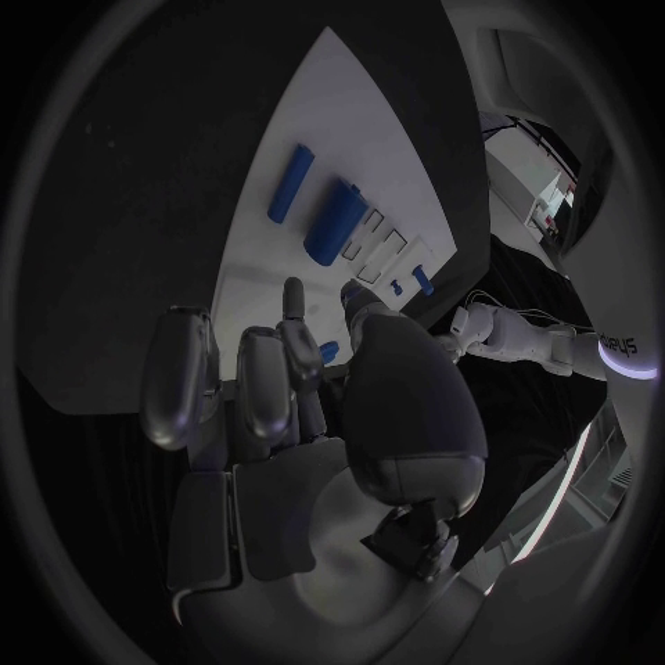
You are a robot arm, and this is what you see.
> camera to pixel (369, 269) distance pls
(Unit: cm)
22.3 centimetres
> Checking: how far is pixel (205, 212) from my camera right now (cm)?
11.2 centimetres
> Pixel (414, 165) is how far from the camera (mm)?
154 millimetres
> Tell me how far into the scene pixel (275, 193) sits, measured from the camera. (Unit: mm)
128 millimetres
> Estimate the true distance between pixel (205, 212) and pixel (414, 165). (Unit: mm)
199 millimetres
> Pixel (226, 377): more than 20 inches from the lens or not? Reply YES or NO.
NO
